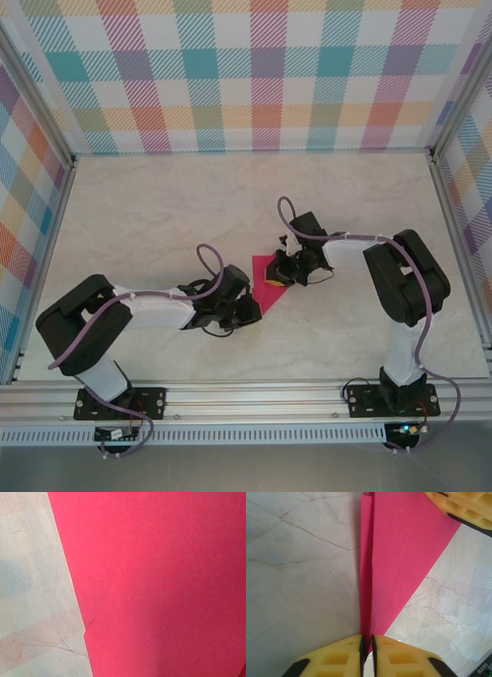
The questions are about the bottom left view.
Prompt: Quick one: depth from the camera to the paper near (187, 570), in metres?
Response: About 0.065 metres

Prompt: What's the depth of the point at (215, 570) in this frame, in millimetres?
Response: About 59 millimetres

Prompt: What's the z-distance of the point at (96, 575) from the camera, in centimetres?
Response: About 9.3 centimetres

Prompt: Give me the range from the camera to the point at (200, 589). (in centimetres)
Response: About 6.4 centimetres

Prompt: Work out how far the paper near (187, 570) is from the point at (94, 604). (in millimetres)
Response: About 44 millimetres

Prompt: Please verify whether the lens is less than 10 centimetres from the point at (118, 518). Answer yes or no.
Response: Yes

